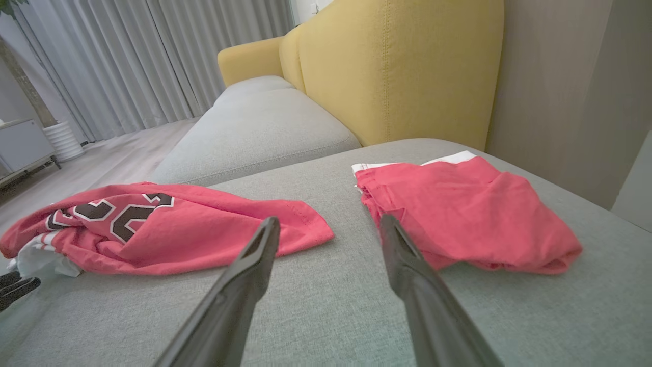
Query: Which is farther out, point (63, 308) or point (460, 242)?
Result: point (63, 308)
Query: Which is farther out, point (76, 104) or point (556, 144)?
Result: point (76, 104)
Query: Which is farther out, point (196, 22) or point (305, 32)?
Result: point (196, 22)
Query: What depth would a depth sensor at the camera report for point (349, 135)? In inches, please.
Result: approximately 25.9 inches
Query: Calculate the distance from point (460, 242) to point (305, 32). In inches, please.
Result: approximately 50.0 inches
